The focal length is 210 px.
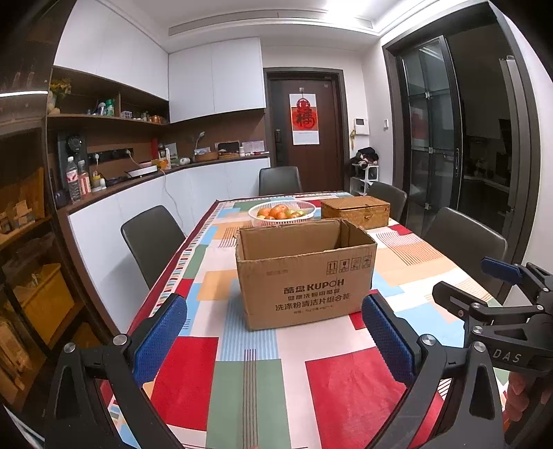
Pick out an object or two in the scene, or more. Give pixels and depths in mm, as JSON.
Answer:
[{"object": "open brown cardboard box", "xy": [304, 276], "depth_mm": 320}, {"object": "long table", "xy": [346, 380], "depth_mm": 247}]

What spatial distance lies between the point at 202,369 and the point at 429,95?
2124 mm

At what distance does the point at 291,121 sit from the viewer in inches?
90.22

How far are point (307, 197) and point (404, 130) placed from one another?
4.487 ft

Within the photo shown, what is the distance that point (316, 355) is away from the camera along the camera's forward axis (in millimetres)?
300

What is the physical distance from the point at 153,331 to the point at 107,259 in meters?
1.072

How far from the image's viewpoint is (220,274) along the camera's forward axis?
0.548 meters

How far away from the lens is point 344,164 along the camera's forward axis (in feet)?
7.784

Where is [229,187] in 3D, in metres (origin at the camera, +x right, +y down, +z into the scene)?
(-0.449, -0.482, 2.096)

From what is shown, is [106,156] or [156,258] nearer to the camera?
[156,258]

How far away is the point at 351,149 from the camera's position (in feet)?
7.496

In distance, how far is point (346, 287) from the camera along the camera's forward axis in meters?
0.341

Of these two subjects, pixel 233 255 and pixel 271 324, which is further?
pixel 233 255

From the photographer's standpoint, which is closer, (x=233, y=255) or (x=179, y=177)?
(x=233, y=255)

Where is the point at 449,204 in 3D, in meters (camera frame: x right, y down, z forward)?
(1.367, -0.237, 1.220)

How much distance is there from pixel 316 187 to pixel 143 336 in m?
2.709

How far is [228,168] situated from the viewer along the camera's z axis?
202.6 centimetres

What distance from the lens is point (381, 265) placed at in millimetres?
517
